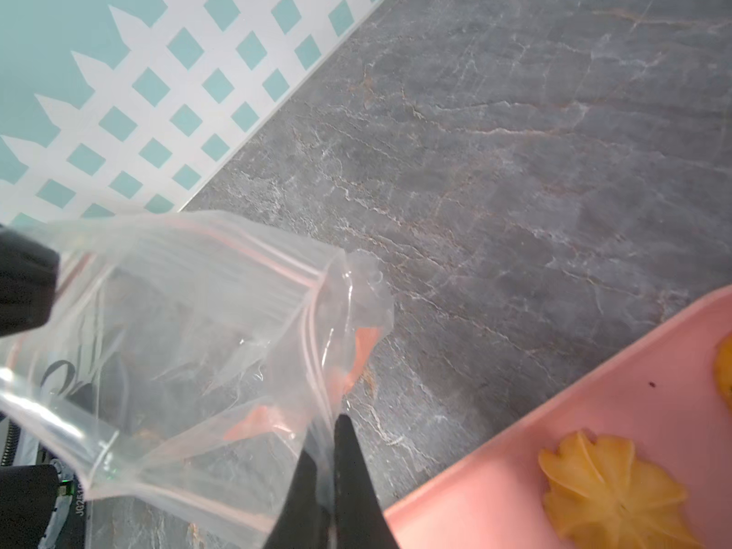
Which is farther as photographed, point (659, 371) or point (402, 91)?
point (402, 91)

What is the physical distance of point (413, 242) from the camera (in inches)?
8.19

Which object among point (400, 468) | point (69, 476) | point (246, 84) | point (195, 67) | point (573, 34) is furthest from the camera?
point (246, 84)

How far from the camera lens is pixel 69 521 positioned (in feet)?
0.752

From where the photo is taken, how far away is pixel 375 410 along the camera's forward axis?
0.581ft

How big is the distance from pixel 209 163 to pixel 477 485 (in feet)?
1.526

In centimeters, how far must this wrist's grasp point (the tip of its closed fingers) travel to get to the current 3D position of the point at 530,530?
9.5

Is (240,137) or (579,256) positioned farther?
(240,137)

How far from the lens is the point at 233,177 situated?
0.337 meters

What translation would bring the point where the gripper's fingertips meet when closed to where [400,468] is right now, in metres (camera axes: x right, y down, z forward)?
(0.026, 0.044, 0.065)

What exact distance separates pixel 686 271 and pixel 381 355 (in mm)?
142

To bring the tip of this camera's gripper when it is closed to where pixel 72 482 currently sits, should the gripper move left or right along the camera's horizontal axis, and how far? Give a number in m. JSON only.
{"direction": "left", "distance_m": 0.245}

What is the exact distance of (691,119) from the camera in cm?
17.0

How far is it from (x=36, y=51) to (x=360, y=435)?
17.87 inches

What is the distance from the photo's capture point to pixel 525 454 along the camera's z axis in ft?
0.465

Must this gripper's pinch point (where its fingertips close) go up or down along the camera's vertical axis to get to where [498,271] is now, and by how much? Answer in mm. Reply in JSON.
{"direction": "up", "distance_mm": 50}

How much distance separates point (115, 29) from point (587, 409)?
0.488 m

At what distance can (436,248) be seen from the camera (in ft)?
0.656

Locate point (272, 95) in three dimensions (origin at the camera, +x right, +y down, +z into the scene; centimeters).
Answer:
(-13.3, -23.5, 41.6)

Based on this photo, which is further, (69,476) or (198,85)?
(198,85)

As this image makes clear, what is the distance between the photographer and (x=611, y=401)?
5.46 inches

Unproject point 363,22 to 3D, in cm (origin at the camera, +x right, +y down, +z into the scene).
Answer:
(-0.5, -26.4, 34.0)

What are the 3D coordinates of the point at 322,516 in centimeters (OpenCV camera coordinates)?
(-1.0, 4.7, 6.5)

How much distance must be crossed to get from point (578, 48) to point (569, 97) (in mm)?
40

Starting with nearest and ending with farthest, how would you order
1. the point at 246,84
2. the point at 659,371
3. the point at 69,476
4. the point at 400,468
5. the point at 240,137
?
1. the point at 659,371
2. the point at 400,468
3. the point at 69,476
4. the point at 246,84
5. the point at 240,137

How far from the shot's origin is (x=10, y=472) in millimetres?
219

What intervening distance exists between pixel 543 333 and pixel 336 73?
30.7 centimetres
